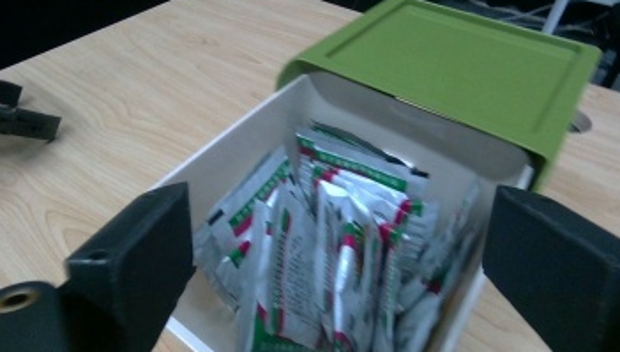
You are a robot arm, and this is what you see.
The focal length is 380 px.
Operator: What's the depth of the white box at pixel (216, 158) in this frame in millimetres? A rough figure will do.
Robot: 191 millimeters.
Operator: Please report the distance between the lens and the sachets at pixel (332, 260). Report lengths in millimetres. A rough figure will do.
Robot: 189 millimeters.
Operator: Along the viewing direction, how far away is the surface at (214, 271) in millimetres? A rough figure will do.
Robot: 205 millimeters.
Operator: Now find how far the green sleeve at pixel (456, 61) is from the white box at pixel (216, 158). Report lengths in millimetres. A rough figure will do.
Robot: 147 millimeters.
